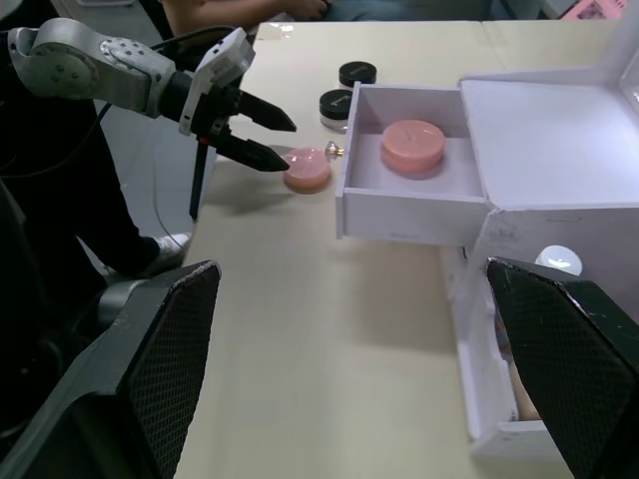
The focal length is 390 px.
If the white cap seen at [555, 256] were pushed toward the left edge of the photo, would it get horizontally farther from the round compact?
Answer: no
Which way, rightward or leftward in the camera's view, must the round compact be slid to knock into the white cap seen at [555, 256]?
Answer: rightward
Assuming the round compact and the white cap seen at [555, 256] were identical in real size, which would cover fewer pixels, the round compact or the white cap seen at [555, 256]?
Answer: the round compact
